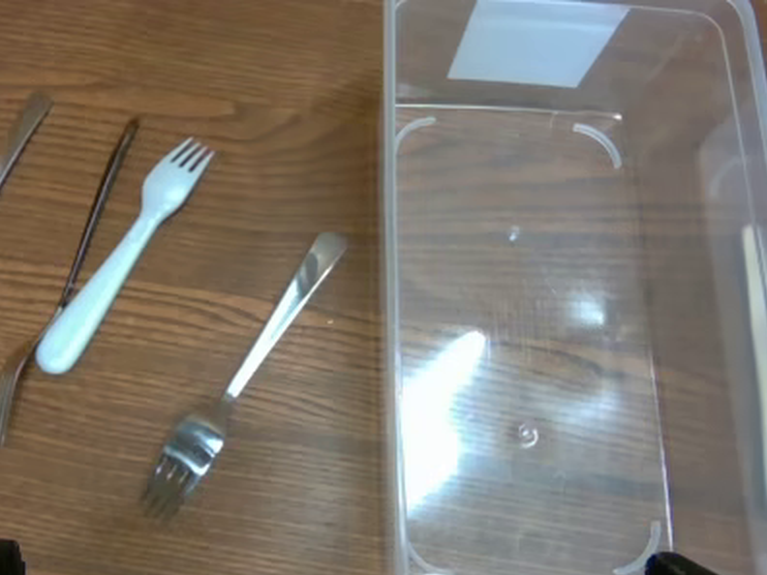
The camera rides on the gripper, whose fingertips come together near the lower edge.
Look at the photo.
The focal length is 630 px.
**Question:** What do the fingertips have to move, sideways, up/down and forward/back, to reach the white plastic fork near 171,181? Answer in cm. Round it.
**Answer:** left 9 cm / up 0 cm / forward 30 cm

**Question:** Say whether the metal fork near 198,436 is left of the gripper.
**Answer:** yes

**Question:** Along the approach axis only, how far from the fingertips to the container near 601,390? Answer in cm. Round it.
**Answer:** 25 cm

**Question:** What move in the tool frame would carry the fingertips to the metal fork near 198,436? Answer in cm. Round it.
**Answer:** left 7 cm / down 12 cm / forward 21 cm

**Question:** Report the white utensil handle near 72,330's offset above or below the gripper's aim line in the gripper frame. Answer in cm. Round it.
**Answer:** down 7 cm

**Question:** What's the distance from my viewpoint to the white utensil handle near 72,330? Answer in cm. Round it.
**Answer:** 34 cm

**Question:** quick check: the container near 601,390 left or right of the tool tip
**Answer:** right

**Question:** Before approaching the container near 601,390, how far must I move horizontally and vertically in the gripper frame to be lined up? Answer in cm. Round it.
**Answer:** right 15 cm / down 11 cm

